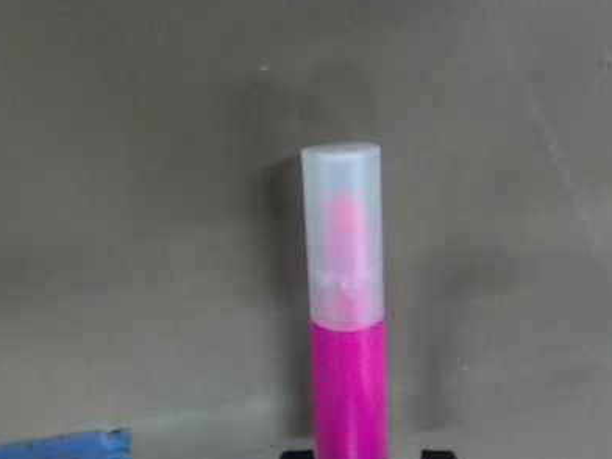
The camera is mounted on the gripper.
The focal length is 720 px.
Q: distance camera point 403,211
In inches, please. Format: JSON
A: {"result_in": 6.2}
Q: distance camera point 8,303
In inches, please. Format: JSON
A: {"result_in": 6.3}
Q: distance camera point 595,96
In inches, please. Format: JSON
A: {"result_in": 6.0}
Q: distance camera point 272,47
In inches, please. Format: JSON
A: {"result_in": 5.8}
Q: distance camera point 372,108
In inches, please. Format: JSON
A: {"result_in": 6.0}
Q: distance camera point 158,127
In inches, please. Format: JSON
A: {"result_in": 6.0}
